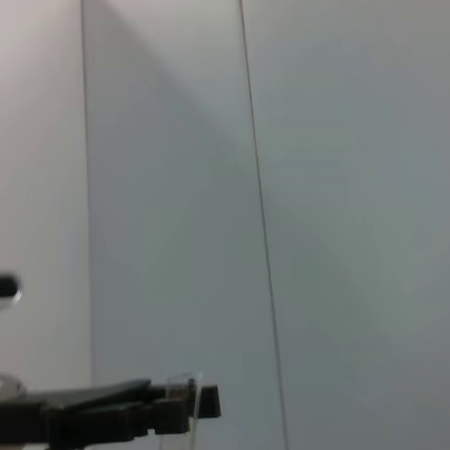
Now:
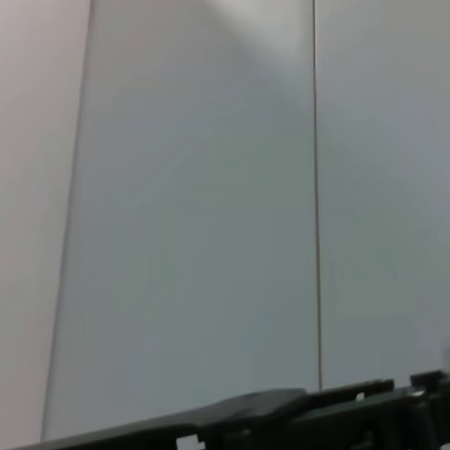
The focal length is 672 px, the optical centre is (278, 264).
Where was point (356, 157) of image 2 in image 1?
[291, 213]
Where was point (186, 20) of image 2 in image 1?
[160, 101]
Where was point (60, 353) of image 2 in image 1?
[102, 377]
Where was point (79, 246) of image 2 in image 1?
[104, 292]
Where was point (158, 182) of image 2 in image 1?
[155, 237]
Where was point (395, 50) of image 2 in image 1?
[310, 126]
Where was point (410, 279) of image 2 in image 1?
[335, 305]
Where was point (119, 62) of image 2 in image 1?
[114, 138]
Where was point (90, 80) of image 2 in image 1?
[94, 154]
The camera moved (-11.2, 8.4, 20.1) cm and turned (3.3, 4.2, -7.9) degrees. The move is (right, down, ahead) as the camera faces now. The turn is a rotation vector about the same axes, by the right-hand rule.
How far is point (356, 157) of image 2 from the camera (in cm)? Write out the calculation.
Same point in image 1: (291, 213)
Lens distortion: small
Without the rotation = (291, 213) rotated by (-3.3, -4.2, 7.9) degrees = (246, 251)
Disparity in x = 246 − 356 = -110 px
Pixels from centre = 246 − 278 = -32 px
Depth = (focal length × move right − pixels from centre × move ahead) ÷ disparity = (672 × (-11.2) − (-32) × 20.1) ÷ (-110) = (-7526.4 − (-643.2)) ÷ (-110) = -6883.2 ÷ (-110) = 62.6 cm
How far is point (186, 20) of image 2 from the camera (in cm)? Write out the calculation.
Same point in image 1: (160, 101)
Lens distortion: small
Without the rotation = (160, 101) rotated by (-3.3, -4.2, 7.9) degrees = (132, 121)
Disparity in y = 121 − 20 = 101 px
Pixels from centre = 121 − 264 = -143 px
Depth = (focal length × move down − pixels from centre × move ahead) ÷ disparity = (672 × 8.4 − (-143) × 20.1) ÷ 101 = (5644.8 − (-2874.3)) ÷ 101 = 8519.1 ÷ 101 = 84.3 cm
